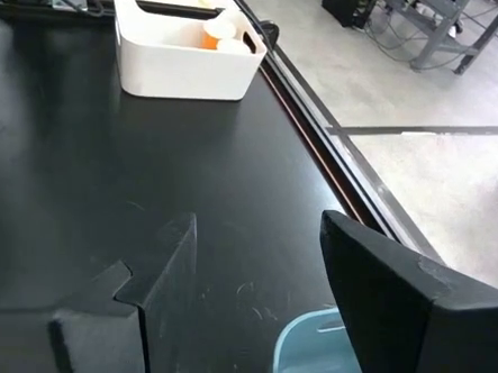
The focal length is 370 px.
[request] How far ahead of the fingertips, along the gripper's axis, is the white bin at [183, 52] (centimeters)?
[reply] 37.2 centimeters
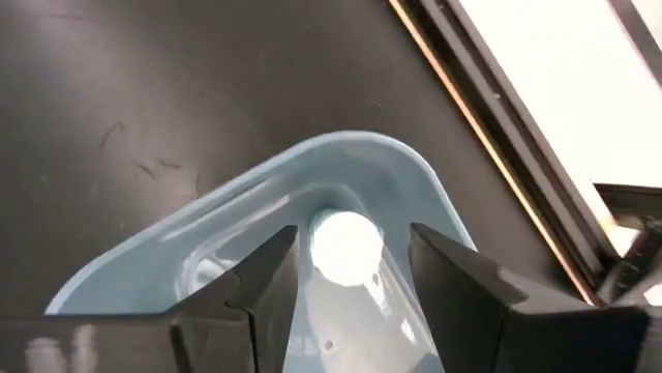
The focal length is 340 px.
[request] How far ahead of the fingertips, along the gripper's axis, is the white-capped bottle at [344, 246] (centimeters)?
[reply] 1.9 centimeters
